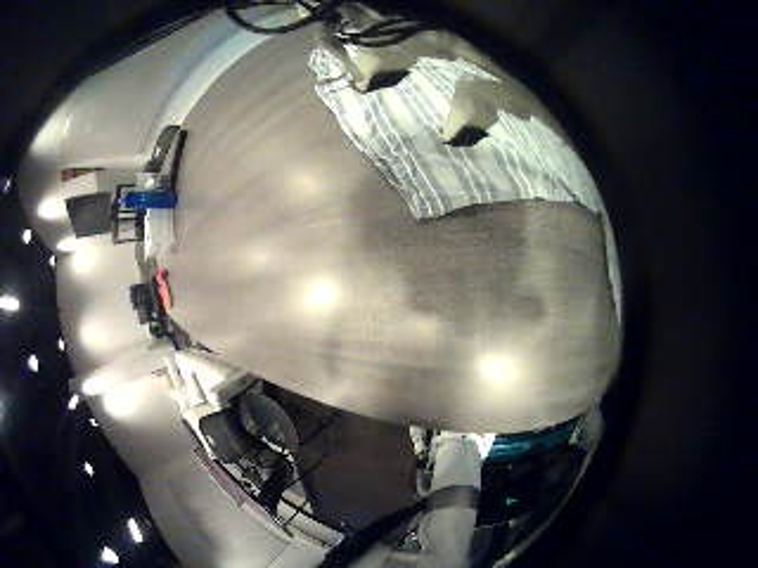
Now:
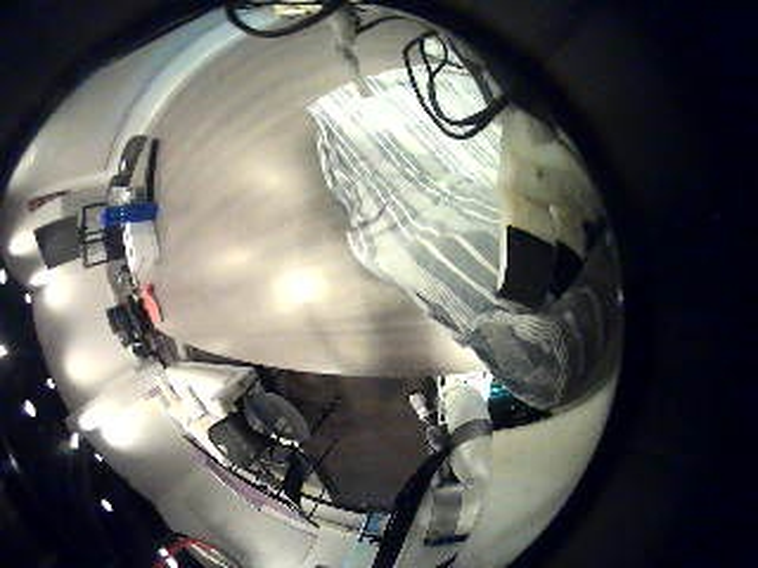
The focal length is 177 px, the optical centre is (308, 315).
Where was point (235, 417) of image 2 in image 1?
[229, 413]
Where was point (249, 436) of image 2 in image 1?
[239, 434]
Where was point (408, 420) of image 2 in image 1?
[404, 451]
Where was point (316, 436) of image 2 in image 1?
[306, 448]
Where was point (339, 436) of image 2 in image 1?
[331, 452]
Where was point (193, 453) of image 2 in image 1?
[187, 438]
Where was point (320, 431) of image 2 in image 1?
[312, 444]
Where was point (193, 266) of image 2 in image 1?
[203, 259]
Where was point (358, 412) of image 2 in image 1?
[355, 433]
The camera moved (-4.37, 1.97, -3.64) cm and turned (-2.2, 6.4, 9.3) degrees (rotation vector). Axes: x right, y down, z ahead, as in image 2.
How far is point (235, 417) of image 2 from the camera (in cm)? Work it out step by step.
In image 1: (229, 413)
Lens distortion: too large to triangulate
Depth by eye ~ 115.4 cm
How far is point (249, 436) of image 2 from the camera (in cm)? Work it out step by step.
In image 1: (239, 434)
Lens distortion: too large to triangulate
Depth by eye ~ 115.6 cm
